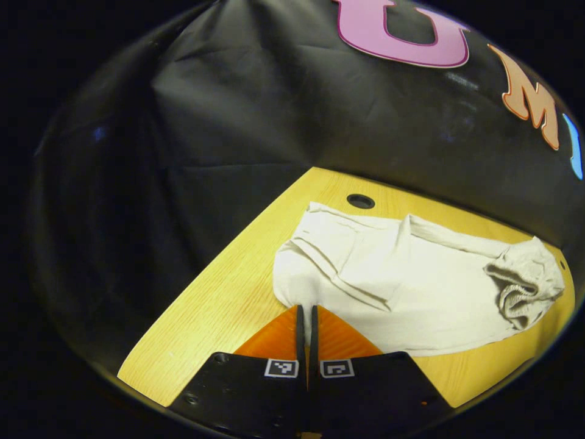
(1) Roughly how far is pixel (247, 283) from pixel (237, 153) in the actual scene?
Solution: Straight line: 35.6 centimeters.
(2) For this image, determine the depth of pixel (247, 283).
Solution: Somewhere near 18.3 centimeters.
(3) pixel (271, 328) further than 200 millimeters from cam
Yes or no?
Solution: No
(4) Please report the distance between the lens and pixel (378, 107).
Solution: Somewhere near 29.3 centimeters.
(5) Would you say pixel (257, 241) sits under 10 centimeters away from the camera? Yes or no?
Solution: No
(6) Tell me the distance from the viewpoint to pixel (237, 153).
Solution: About 42.5 centimeters from the camera.
